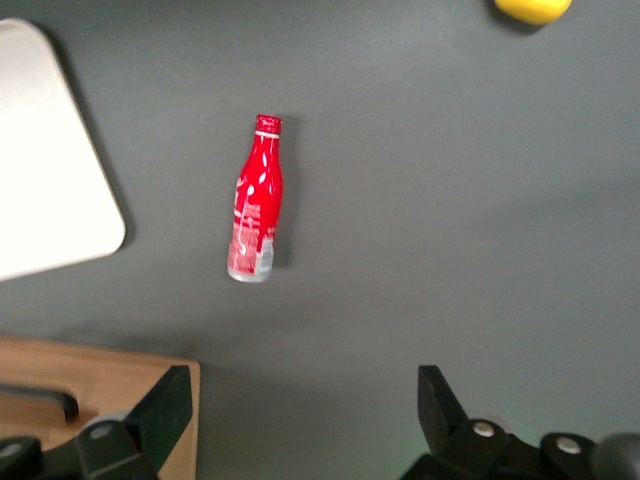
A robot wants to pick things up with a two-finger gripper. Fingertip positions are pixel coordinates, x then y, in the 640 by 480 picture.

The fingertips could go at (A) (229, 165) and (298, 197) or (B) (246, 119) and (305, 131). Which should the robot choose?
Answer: A

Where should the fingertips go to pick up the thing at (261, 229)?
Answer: [[229, 193], [290, 203]]

